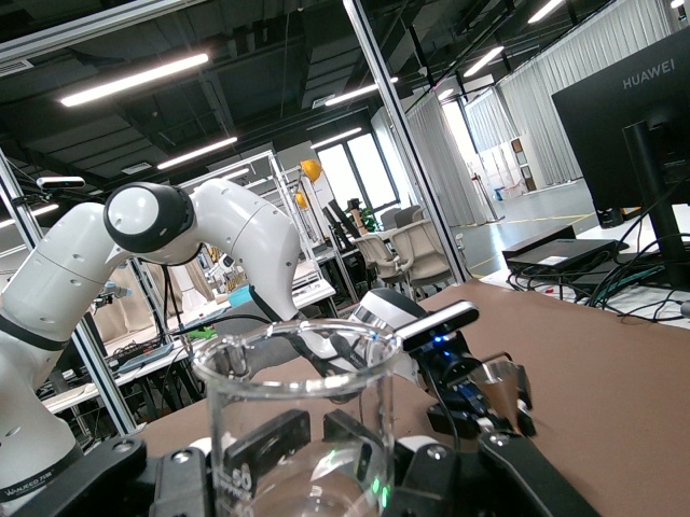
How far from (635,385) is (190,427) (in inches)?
40.25

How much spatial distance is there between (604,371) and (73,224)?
2.622 ft

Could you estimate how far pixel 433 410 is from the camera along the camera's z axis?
0.602 metres

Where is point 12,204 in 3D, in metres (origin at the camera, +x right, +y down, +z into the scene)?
(-0.961, -0.161, 1.185)

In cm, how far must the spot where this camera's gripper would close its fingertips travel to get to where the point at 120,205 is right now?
47.0

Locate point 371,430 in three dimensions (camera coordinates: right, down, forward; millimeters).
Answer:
(6, 40, 99)

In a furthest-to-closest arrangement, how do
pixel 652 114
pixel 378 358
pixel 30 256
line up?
pixel 652 114 > pixel 30 256 > pixel 378 358

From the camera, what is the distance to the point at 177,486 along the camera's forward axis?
3.90 inches

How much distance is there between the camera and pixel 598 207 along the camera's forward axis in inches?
42.22

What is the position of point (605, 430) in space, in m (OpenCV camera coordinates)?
(0.322, 0.213, 0.516)

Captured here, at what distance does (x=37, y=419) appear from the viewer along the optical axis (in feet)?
1.905

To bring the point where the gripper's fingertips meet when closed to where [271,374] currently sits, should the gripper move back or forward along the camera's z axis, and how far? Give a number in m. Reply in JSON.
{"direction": "back", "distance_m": 0.037}

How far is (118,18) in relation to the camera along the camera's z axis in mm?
1182

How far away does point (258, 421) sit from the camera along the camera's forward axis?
9.2cm

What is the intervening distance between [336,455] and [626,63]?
100.8cm

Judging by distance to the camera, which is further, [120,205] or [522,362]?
[522,362]

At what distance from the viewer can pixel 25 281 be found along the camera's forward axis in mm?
564

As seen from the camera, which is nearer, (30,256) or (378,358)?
(378,358)

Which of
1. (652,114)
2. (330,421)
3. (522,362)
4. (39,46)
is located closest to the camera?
(330,421)

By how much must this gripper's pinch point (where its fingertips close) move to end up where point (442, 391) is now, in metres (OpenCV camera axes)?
(0.125, 0.098, 0.336)

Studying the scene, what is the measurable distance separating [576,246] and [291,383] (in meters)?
1.243

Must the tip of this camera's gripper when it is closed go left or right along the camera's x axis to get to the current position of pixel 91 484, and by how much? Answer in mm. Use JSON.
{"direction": "left", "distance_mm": 45}

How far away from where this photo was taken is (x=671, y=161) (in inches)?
31.84

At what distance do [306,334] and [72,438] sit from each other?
2.323 ft

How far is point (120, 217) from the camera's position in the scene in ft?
1.705

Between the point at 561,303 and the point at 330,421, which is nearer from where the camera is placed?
the point at 330,421

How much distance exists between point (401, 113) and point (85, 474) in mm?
1377
